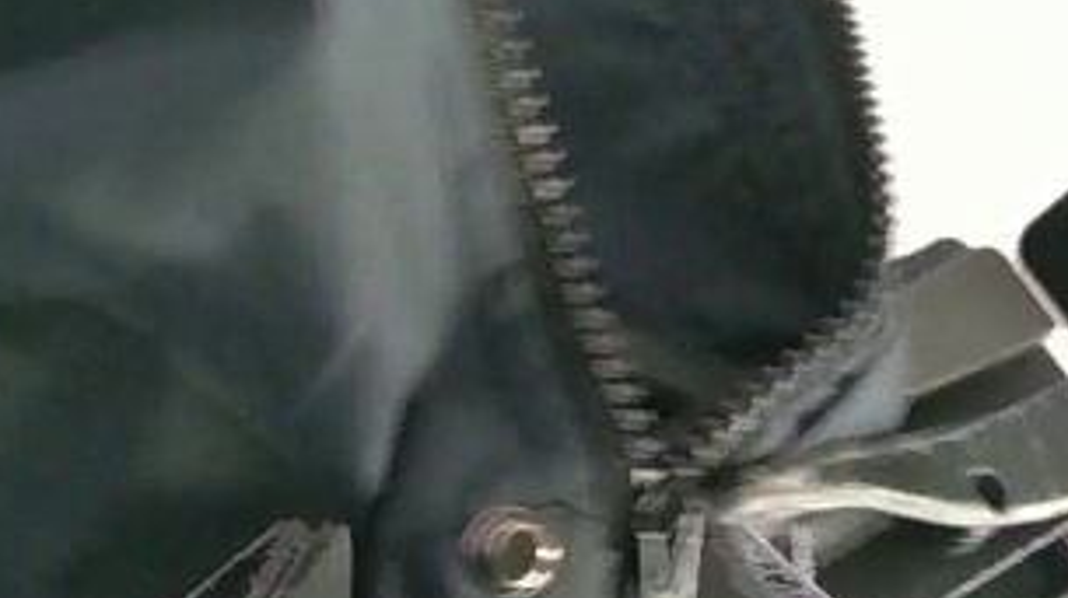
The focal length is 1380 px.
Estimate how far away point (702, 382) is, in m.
0.172
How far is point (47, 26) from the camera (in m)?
0.130
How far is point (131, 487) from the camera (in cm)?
13.7
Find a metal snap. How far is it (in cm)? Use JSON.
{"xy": [512, 554], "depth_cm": 14.9}
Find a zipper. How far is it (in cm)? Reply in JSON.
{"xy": [677, 484], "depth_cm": 16.2}
